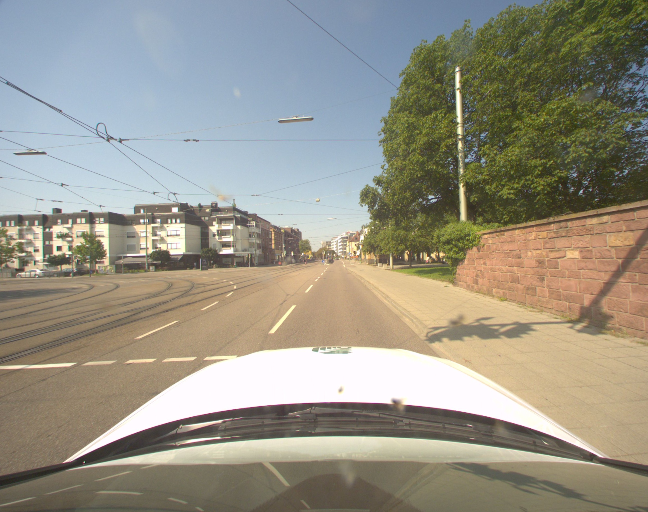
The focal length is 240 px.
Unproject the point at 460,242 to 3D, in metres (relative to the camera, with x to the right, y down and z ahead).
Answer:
(4.79, -0.42, 8.80)

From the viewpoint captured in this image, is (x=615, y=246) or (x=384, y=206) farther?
(x=384, y=206)

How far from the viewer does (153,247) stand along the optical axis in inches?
2093

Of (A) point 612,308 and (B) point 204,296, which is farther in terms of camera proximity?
(B) point 204,296

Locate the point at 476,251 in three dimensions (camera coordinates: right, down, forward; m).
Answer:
(5.00, -0.10, 8.16)

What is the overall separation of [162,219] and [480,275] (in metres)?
61.6

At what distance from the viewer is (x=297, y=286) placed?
43.8 ft

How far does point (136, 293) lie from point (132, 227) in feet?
170

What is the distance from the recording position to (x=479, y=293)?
7903 mm

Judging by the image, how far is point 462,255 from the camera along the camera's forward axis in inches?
354

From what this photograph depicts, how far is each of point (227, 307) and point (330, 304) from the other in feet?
11.4

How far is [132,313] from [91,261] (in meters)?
48.9

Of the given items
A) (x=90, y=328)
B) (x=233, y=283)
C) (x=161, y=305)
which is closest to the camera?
(x=90, y=328)

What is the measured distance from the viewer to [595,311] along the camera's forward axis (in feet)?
14.6

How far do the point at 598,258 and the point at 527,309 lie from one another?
6.00 ft

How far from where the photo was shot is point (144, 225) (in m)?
52.7

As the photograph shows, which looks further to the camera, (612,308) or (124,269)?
(124,269)

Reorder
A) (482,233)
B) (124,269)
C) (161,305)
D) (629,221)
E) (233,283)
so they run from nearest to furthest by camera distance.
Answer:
(629,221) → (482,233) → (161,305) → (233,283) → (124,269)

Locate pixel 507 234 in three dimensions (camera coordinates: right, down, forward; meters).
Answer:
(4.93, -0.54, 6.67)

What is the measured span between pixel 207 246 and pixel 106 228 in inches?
747

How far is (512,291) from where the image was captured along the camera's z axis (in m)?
6.60

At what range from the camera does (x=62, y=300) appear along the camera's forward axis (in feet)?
37.5

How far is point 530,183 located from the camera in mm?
8244
